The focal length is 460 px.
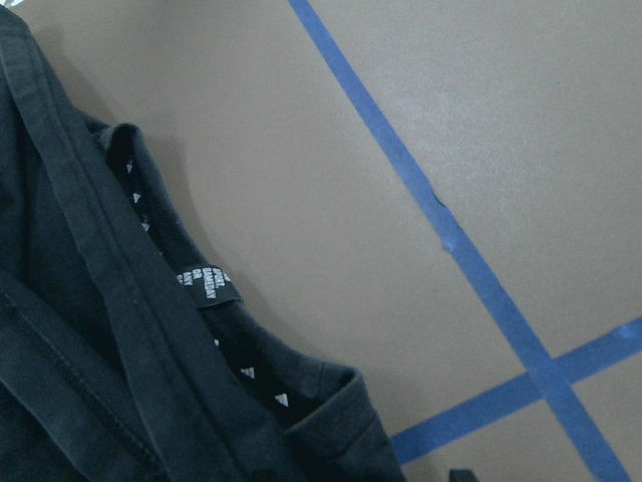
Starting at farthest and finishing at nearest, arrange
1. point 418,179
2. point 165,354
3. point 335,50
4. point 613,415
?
point 335,50 > point 418,179 > point 165,354 > point 613,415

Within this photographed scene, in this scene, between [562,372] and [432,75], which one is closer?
[562,372]

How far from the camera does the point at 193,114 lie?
0.26 m

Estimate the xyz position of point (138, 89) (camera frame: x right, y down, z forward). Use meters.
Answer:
(-0.112, -0.092, 0.284)

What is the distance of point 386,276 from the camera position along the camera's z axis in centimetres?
19.4

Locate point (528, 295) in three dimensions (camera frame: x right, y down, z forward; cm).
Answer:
(7.8, 2.1, 17.7)

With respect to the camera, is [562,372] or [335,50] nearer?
[562,372]

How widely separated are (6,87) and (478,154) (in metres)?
0.28

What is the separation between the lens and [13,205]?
24.7 centimetres

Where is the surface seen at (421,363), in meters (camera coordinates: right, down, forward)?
(0.038, 0.047, 0.176)

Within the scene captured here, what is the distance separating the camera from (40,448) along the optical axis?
18.5 centimetres

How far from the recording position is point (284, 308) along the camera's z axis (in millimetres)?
200

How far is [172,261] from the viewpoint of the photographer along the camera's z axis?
21.9 centimetres

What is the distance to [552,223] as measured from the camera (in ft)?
0.61

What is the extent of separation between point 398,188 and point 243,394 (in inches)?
4.32

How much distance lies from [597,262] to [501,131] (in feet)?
0.23

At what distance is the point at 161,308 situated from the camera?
19.0cm

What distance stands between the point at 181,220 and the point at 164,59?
0.12 meters

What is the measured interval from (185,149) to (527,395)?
0.20 meters

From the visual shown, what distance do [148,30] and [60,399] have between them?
23.6cm

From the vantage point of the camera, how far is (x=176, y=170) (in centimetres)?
24.9

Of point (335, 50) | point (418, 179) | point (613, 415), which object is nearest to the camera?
point (613, 415)

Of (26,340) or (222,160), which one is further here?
(222,160)
